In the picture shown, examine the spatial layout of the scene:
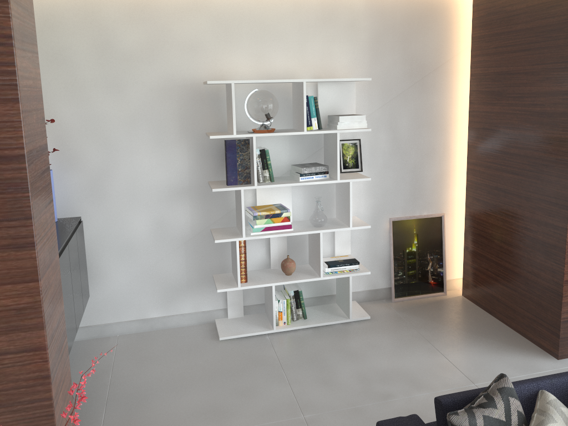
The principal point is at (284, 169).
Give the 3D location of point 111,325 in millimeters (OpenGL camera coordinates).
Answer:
(-1255, -1138, -3572)

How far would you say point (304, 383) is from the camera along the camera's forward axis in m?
2.96

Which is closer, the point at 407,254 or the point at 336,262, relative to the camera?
the point at 336,262

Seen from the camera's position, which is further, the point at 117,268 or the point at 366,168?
the point at 366,168

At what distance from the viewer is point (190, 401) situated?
280 cm

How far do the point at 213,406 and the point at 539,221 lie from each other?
2.35 metres

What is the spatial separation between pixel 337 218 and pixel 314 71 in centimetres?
114

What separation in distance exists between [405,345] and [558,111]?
1814 mm

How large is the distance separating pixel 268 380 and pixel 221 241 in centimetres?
94

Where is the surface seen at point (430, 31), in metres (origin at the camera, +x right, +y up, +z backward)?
(1.15, 1.08, -3.84)

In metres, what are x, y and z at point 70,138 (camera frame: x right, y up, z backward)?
(-1.45, 0.21, -3.32)

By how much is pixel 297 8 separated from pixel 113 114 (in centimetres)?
151

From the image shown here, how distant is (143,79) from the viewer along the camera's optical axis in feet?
11.1

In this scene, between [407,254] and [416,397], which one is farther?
[407,254]

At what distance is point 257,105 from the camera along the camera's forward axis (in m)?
3.30

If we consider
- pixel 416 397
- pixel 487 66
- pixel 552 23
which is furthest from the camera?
pixel 487 66

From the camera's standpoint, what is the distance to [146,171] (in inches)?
137

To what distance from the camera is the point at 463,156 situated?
4.08 m

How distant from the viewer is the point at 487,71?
3640 mm

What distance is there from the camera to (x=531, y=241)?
3.30m

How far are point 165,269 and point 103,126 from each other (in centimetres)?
112

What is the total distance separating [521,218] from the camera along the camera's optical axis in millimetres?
3381

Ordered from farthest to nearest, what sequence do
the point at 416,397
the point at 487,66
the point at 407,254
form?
the point at 407,254, the point at 487,66, the point at 416,397
